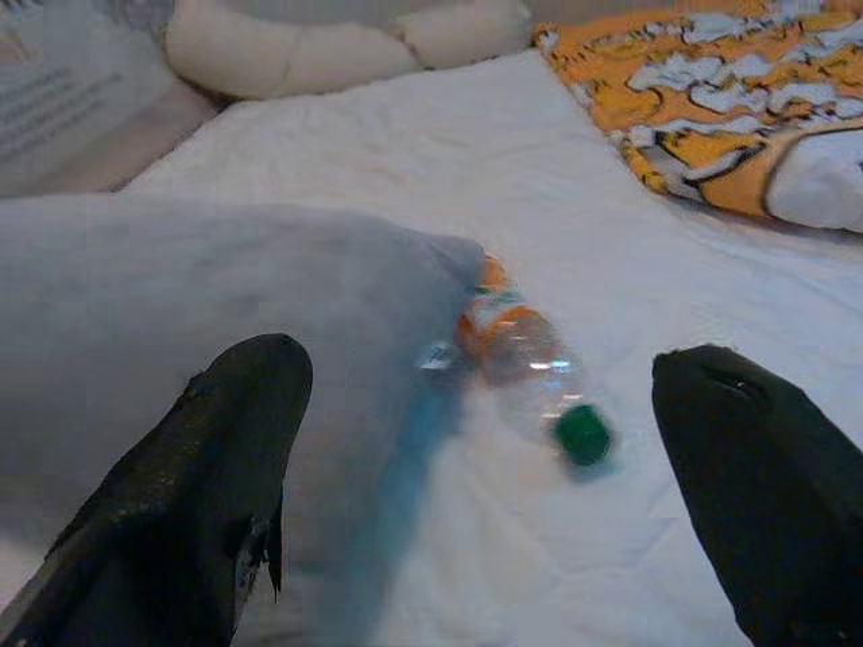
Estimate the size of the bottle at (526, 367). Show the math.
Real size ≈ 13.1 cm
Opposite edges: (475, 299), (598, 463)
Size in the image = √((598 − 475)² + (463 − 299)²) = 205 px
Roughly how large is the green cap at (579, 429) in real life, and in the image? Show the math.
Real size ≈ 3.2 cm
Opposite edges: (568, 412), (600, 460)
Size in the image = √((600 − 568)² + (460 − 412)²) = 58 px
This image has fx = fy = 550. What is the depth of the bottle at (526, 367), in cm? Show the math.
Distance = focal length × real size ÷ size in the image = 550 × 13.1 ÷ 205 = 35.1 cm
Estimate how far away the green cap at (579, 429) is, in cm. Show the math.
Distance = focal length × real size ÷ size in the image = 550 × 3.2 ÷ 58 = 30.3 cm
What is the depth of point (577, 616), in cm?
26.7
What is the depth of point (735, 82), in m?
0.727
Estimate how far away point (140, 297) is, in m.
0.259
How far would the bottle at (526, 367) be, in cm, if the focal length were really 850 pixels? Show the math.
Distance = focal length × real size ÷ size in the image = 850 × 13.1 ÷ 205 = 54.3 cm
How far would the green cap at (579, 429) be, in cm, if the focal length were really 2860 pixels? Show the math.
Distance = focal length × real size ÷ size in the image = 2860 × 3.2 ÷ 58 = 157.8 cm
